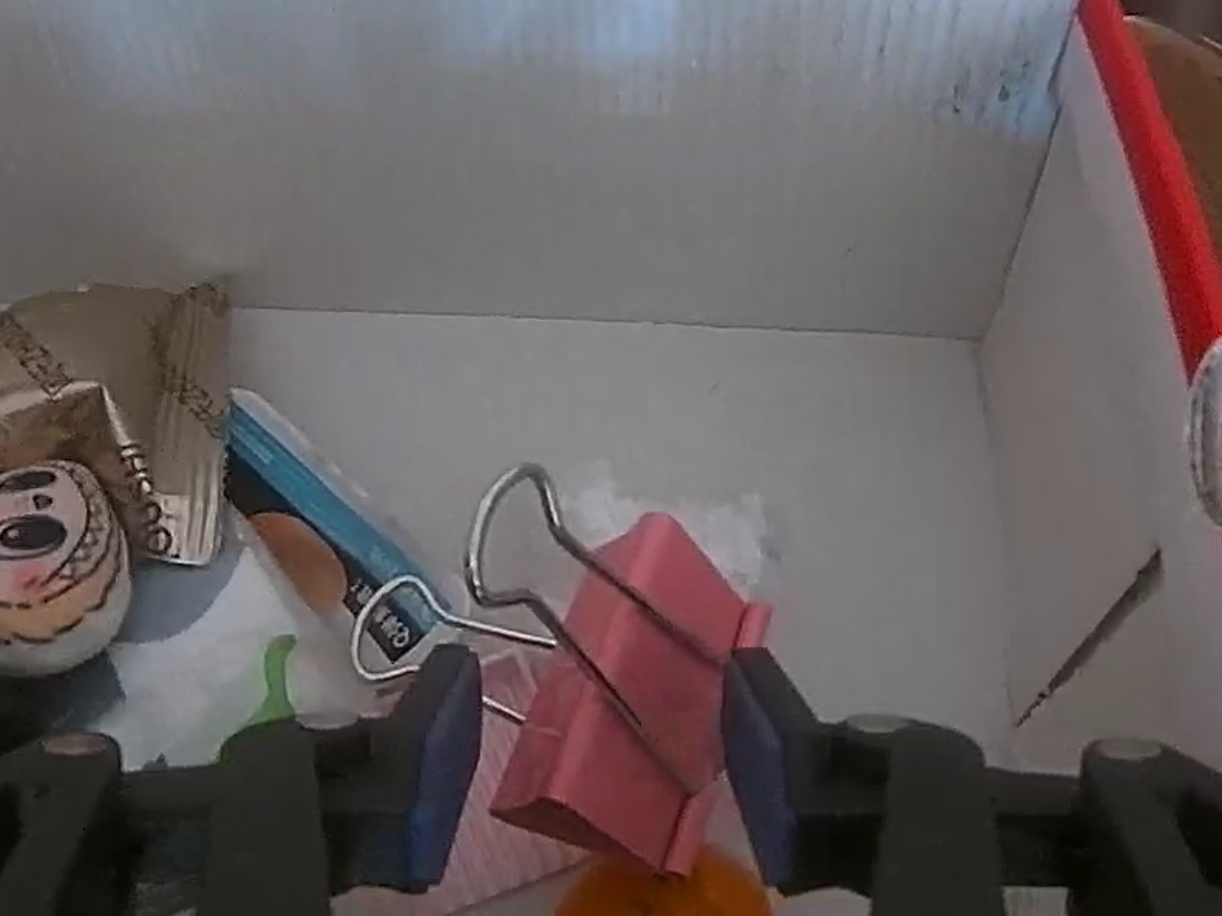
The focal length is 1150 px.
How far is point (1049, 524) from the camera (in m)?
0.194
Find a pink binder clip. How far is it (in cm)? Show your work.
Location: (615, 762)
Endpoints: (515, 826), (599, 548)
Span in the image = sqrt((599 - 515)**2 + (826 - 548)**2) = 290 px
Physical span ~ 4.2 cm
Distance from the camera = focal length * physical span / span in the image = 1150 * 4.2 / 290 = 16.7 cm
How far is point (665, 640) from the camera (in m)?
0.167
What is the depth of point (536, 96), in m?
0.214
